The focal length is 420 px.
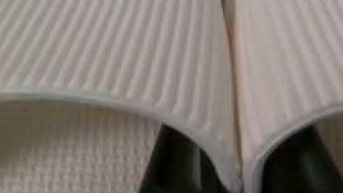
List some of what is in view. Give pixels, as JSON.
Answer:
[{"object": "cream slippers", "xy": [82, 26]}]

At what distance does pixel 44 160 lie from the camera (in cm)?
13.3

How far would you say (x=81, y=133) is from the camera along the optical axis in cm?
13.6

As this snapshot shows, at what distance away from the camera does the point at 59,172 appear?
0.13 metres

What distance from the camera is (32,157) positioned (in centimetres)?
13.4

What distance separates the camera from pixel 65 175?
0.432 ft

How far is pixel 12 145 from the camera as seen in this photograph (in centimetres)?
13.4
